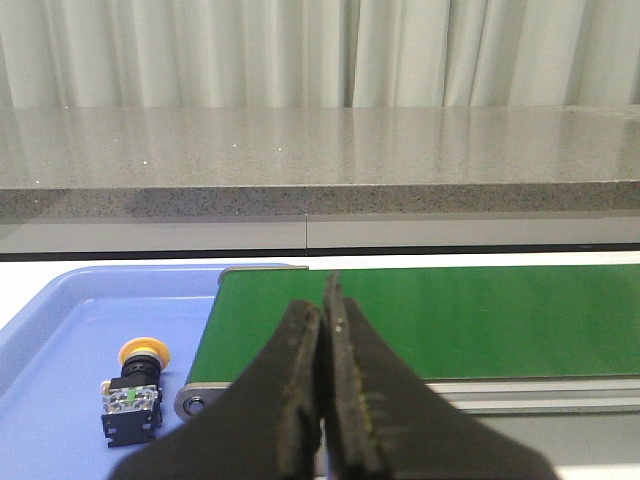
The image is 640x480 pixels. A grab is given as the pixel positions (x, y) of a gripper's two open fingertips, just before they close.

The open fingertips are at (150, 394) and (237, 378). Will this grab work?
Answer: No

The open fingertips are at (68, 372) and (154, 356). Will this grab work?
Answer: No

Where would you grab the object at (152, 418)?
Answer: [[83, 419], [185, 380]]

